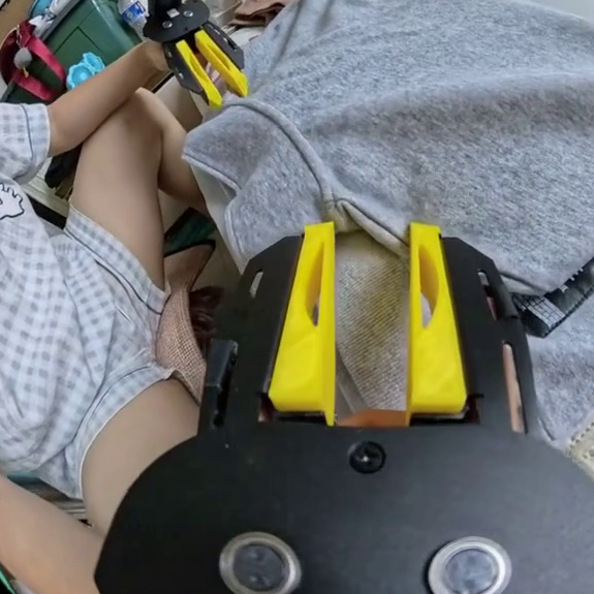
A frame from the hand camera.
What is the depth value of the spot at pixel (586,376)?
Answer:
4.7 in
If I drew a straight line from the spot at pixel (293,14) to the spot at pixel (572,285), how long would it be?
Answer:
25.9 in
How far is the spot at pixel (159,236) from the spot at pixel (444,475)?
Answer:
29.1 in
What depth does the camera see the spot at pixel (552,353) at?
Answer:
5.2 in
What's the camera's distance to the spot at pixel (444,475)?
Answer:
1.8 in
delta depth the spot at pixel (159,236) vs the spot at pixel (293,14)?
Answer:
10.2 in
